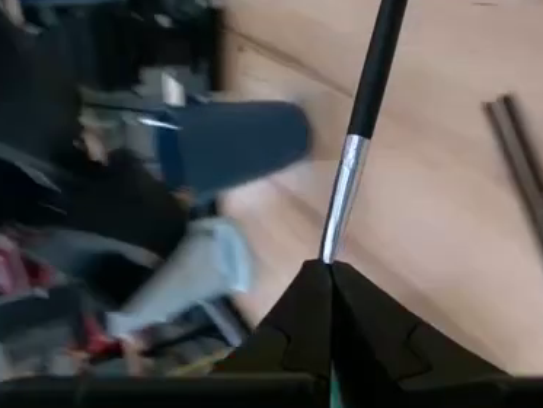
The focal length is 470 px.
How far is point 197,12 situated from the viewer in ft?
1.67

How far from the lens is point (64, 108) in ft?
0.51

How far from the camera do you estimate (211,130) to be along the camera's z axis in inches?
14.49

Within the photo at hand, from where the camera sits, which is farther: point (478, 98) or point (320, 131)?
point (320, 131)

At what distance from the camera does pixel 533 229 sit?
0.26m

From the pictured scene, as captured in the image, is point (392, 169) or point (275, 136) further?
point (275, 136)

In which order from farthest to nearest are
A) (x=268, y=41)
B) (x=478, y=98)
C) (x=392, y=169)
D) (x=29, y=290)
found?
(x=29, y=290)
(x=268, y=41)
(x=392, y=169)
(x=478, y=98)

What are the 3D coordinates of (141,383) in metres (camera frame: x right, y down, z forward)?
(-0.010, 0.014, 0.036)

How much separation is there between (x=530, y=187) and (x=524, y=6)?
9.3cm

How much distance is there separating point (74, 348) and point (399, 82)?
2.86m

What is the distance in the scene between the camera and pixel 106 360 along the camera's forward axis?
8.333 ft

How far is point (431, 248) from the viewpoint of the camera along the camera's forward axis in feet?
1.08

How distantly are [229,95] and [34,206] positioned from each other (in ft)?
1.22

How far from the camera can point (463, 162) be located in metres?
0.29

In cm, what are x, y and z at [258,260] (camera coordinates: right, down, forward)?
(-1.6, 7.1, 59.8)

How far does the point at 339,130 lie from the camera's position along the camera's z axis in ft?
1.27

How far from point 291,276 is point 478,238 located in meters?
0.27
